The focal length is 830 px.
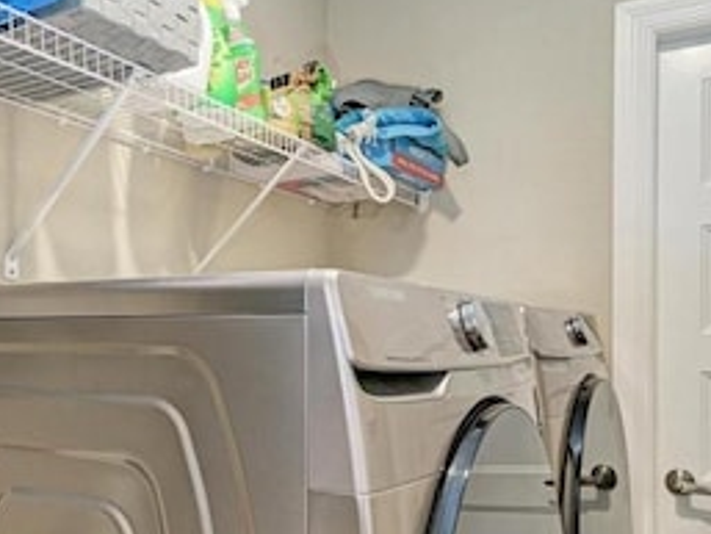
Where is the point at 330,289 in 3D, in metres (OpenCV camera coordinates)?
(-0.03, 0.03, 0.89)

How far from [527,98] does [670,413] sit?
1.01m

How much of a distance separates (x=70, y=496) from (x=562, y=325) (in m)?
1.32

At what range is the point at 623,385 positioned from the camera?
2415 mm

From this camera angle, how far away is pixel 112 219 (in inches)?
73.4

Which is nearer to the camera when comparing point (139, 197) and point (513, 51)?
point (139, 197)

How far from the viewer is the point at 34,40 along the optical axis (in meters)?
1.24

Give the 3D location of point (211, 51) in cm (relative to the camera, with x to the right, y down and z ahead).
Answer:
(-30, -44, 172)

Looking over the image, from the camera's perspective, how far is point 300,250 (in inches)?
107

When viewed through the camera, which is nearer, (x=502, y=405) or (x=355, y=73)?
(x=502, y=405)

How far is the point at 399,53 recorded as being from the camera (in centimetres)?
283

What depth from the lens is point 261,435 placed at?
2.95 feet

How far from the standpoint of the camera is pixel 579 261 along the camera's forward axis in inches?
99.3

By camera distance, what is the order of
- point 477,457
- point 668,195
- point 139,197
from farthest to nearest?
point 668,195
point 139,197
point 477,457

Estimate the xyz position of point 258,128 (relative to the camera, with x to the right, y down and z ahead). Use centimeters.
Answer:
(-22, -29, 180)

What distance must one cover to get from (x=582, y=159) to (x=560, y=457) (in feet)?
3.34

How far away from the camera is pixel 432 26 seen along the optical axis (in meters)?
2.79

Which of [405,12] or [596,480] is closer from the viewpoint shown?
[596,480]

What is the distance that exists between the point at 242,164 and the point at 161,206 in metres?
0.23

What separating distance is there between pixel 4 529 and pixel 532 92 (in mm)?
2034

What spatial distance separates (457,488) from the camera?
3.33 feet

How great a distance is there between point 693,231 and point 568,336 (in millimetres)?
630

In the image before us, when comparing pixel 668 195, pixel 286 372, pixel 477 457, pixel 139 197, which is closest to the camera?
pixel 286 372
